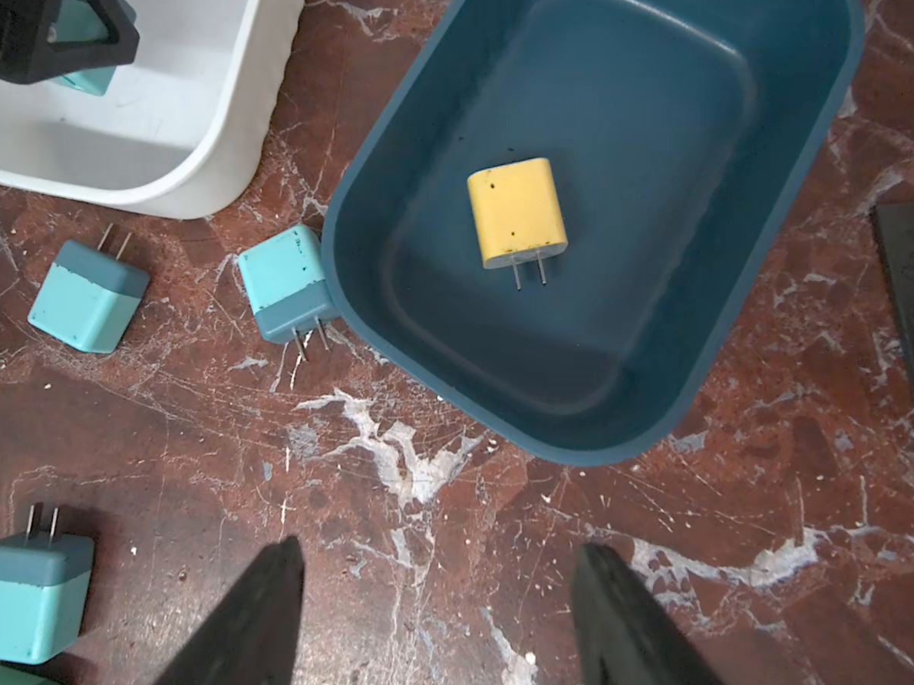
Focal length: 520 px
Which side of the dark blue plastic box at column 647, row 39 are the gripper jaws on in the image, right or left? left
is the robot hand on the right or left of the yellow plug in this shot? left
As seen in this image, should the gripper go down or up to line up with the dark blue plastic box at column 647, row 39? up
